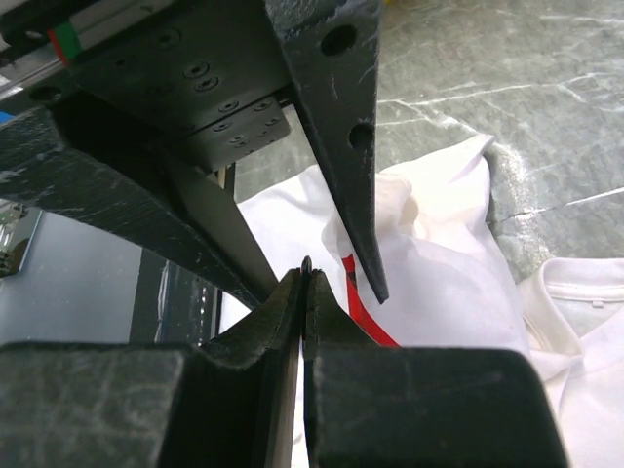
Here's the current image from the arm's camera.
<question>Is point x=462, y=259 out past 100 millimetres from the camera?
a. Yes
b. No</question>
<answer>a.</answer>
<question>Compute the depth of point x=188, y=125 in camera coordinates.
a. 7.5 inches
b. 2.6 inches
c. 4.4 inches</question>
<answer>c.</answer>
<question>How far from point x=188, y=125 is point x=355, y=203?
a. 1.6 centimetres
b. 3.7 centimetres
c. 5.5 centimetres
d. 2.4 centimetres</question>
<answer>c.</answer>
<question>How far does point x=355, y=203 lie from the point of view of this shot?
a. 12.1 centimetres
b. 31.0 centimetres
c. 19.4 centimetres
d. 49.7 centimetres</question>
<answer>a.</answer>
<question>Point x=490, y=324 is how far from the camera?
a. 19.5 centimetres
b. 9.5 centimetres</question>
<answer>a.</answer>
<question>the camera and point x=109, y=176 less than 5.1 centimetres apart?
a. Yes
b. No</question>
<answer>b.</answer>
